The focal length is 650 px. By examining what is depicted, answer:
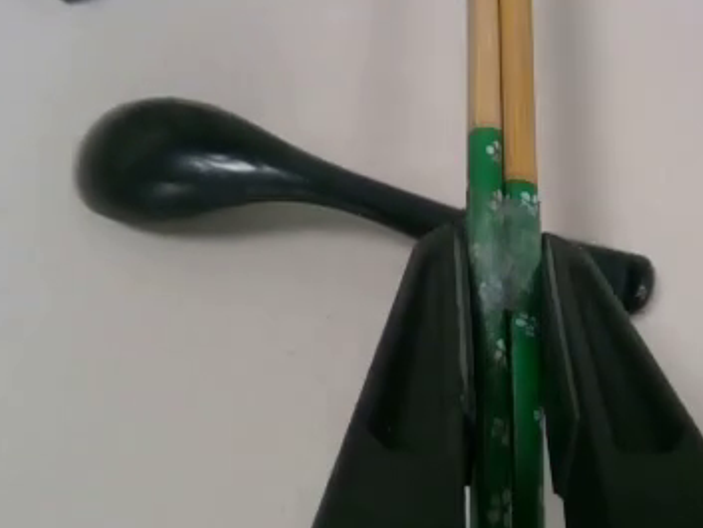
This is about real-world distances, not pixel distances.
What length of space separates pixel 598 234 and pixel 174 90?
0.159 m

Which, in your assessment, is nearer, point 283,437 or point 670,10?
point 283,437

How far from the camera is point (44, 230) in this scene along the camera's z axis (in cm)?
22.5

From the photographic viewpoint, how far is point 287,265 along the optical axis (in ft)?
0.703

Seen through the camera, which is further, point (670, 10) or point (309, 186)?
point (670, 10)

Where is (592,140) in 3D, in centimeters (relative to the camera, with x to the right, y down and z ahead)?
(8.8, -4.6, 22.9)

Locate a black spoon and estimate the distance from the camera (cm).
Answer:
(216, 182), 20.1 cm

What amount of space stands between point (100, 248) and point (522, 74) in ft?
0.488

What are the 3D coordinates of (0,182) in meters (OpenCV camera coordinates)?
(-0.113, -0.027, 0.234)

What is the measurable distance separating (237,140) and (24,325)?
0.085 metres

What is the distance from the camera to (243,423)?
19.4cm

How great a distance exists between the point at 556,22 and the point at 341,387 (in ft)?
0.553

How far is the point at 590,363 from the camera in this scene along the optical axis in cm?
9.3

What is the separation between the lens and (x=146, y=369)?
20.3 centimetres

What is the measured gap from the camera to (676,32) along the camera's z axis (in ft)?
0.817

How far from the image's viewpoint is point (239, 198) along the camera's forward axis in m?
0.202

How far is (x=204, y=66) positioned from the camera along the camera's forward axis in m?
0.251
